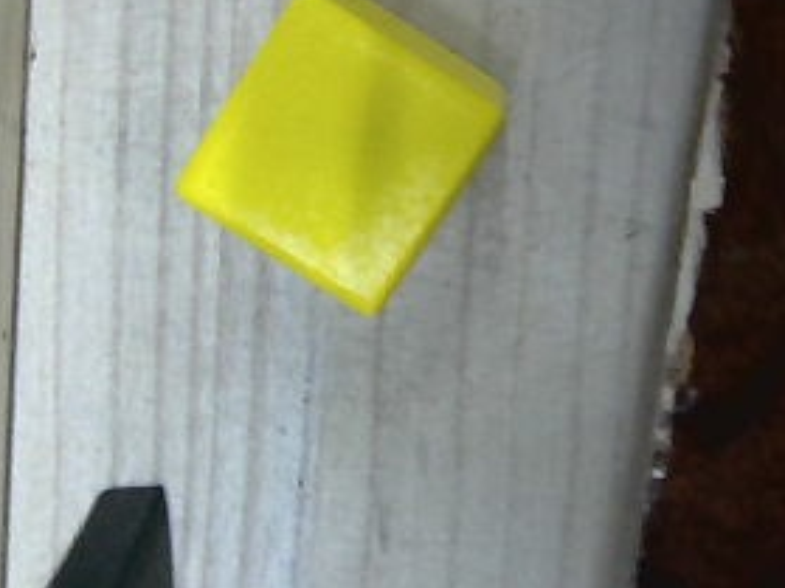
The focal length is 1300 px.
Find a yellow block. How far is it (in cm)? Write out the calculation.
Position in the image: (355, 128)
Endpoints: (245, 78), (448, 209)
Apparent span = sqrt((448 - 245)^2 + (209 - 78)^2) = 242 px
Actual span: about 4.7 cm
Depth = focal length * actual span / apparent span = 1300 * 4.7 / 242 = 25.2 cm
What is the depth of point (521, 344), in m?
0.309
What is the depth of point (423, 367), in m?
0.311
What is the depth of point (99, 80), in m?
0.306
